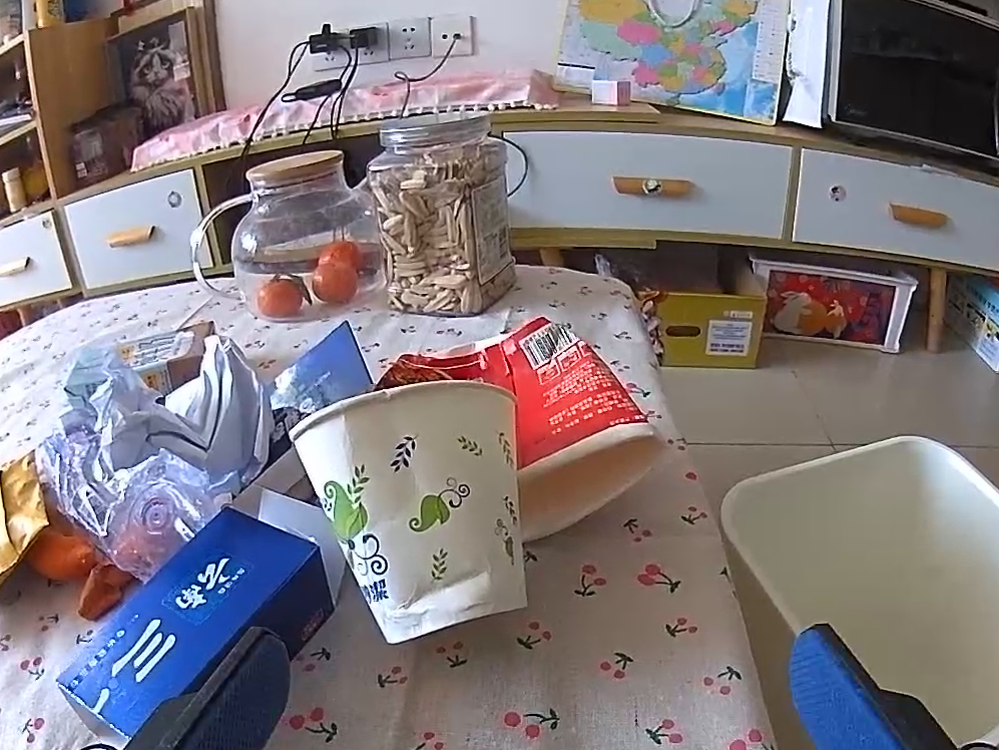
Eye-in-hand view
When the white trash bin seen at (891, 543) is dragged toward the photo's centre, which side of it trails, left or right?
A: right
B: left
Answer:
A
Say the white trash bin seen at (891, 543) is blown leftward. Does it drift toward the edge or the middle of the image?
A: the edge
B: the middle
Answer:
B
